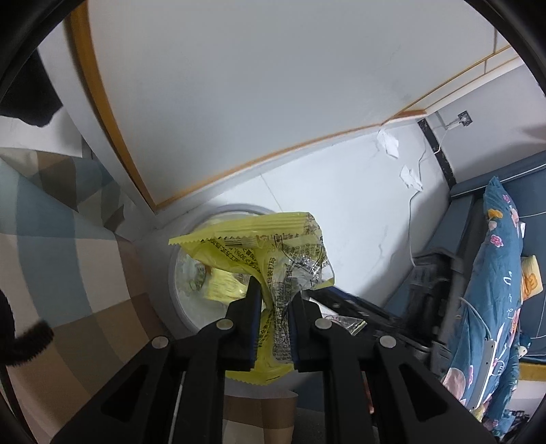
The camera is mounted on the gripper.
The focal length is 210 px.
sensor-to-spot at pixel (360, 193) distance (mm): 670
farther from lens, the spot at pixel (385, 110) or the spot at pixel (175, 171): spot at pixel (385, 110)
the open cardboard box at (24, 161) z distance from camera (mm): No open cardboard box visible
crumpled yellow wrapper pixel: (273, 246)
